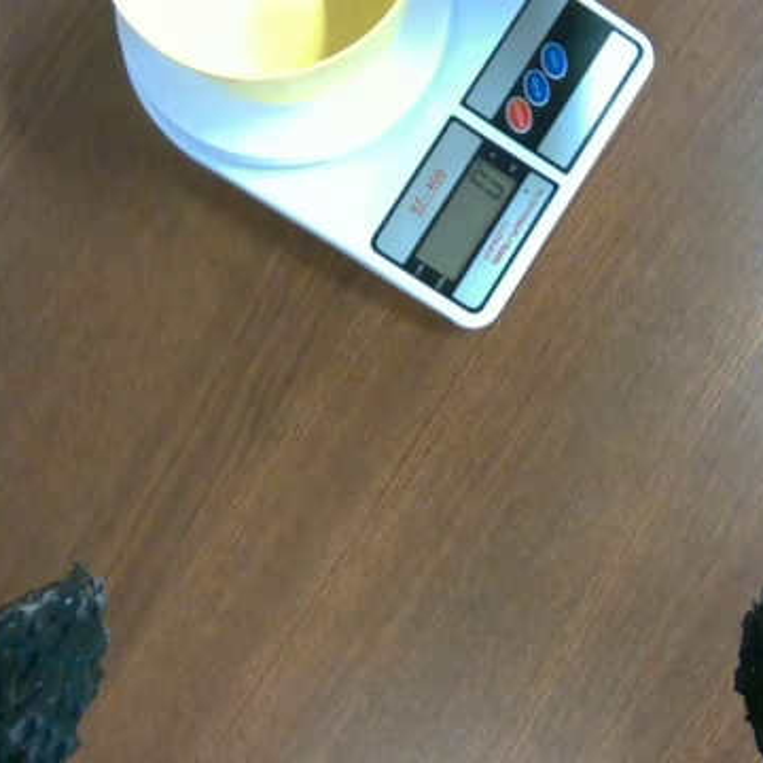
Need to align with the scale at <424, 166>: what's my horizontal and vertical correction?
1) 3 mm left, 26 mm up 2) 3 mm left, 26 mm down
Answer: 1)
how far should the hand go to the side and up or down to be in front of the display at <486, 191>
1) 23 mm right, 16 mm up 2) 23 mm left, 16 mm up
Answer: 1)
Distance from the jaw tips to the scale at <424, 166> along the approach axis?
1) 408 mm 2) 234 mm
Answer: 2)
From the tips of the fingers, how far is it to the yellow scoop at <278, 49>?
1) 539 mm 2) 231 mm 3) 823 mm 4) 353 mm
Answer: 2)
How far back from the lens is the display at <486, 191>?
1) 154 mm 2) 295 mm
Answer: 2)
